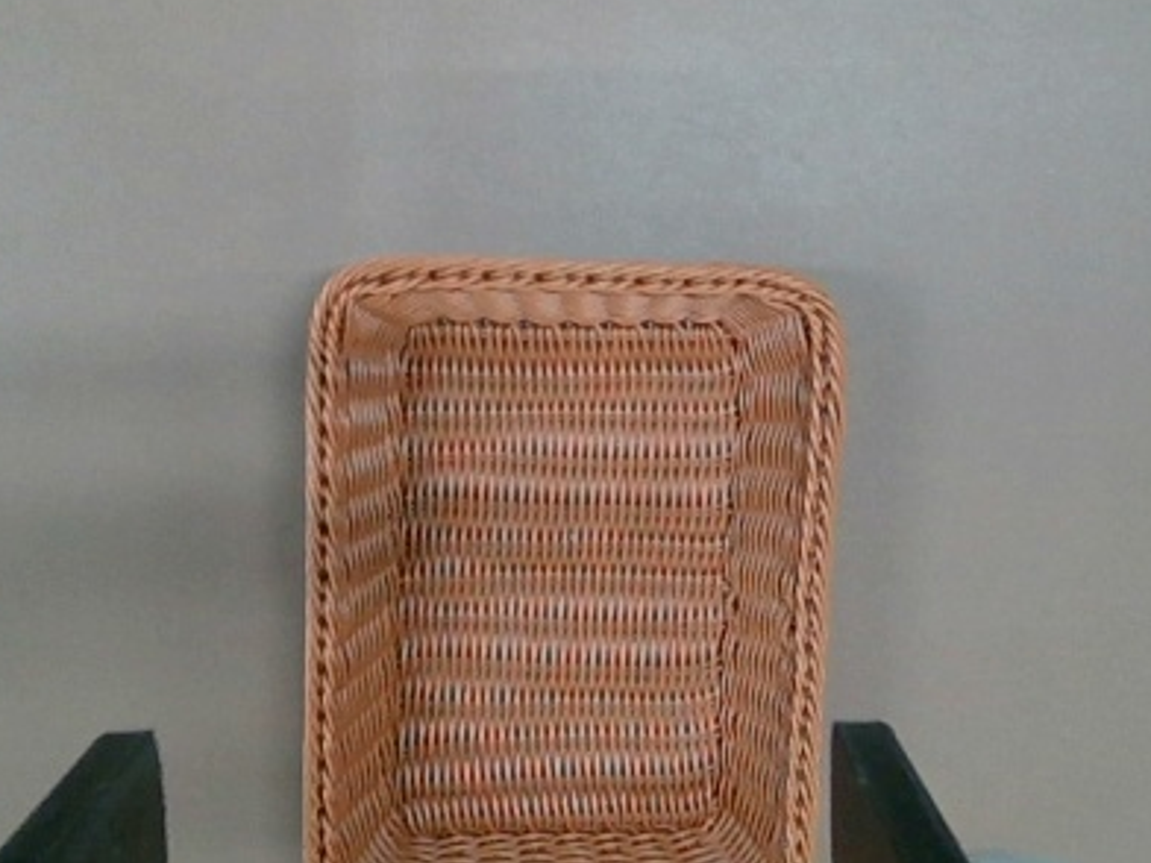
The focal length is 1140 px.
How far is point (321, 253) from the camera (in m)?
0.571
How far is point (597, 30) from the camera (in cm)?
56.3
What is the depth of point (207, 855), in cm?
59.9
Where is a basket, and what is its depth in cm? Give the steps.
Position in the image: (571, 462)
Edges: (310, 609), (824, 613)
Span in pixels = √((824 - 310)² + (613 - 609)²) = 514 px
Actual span ≈ 24.2 cm
Depth = focal length × actual span / span in pixels = 1140 × 24.2 / 514 = 53.7 cm
